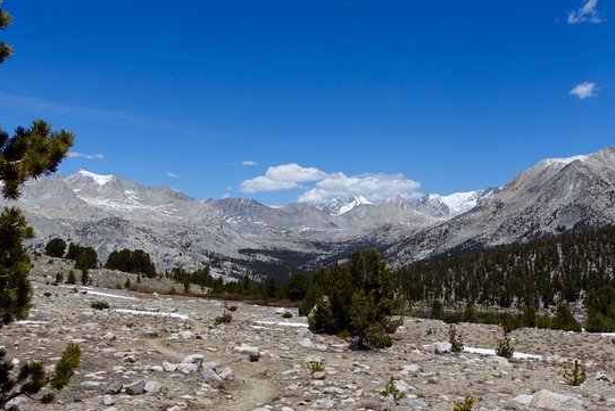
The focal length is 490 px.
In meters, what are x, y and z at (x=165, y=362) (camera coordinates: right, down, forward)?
(-4.96, 5.48, 17.20)

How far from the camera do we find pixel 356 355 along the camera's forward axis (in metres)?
23.2

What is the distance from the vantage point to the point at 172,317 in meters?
34.3

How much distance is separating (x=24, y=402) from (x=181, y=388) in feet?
13.3

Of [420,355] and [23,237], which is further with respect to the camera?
[420,355]

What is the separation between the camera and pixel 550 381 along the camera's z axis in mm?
18697

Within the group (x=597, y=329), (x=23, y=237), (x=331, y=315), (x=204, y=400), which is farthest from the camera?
(x=597, y=329)

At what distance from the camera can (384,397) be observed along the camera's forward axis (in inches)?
567

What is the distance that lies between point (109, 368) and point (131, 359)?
125 centimetres

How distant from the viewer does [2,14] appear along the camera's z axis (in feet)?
23.1

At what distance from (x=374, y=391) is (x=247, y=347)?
26.3 ft

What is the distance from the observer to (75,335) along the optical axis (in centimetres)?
2212

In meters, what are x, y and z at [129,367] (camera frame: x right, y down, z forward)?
(-6.11, 5.53, 16.89)

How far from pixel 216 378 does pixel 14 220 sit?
32.0ft

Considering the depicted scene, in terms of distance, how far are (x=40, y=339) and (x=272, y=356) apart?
9.42 m

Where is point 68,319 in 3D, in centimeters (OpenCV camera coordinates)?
(-1332, 634, 2755)

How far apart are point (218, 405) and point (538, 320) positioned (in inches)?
1643

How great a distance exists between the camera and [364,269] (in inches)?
1149

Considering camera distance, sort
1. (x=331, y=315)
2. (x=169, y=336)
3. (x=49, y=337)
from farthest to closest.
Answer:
(x=331, y=315)
(x=169, y=336)
(x=49, y=337)

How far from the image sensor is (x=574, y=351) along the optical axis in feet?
95.8

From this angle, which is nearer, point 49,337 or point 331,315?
point 49,337

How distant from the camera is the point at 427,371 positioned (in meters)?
19.5
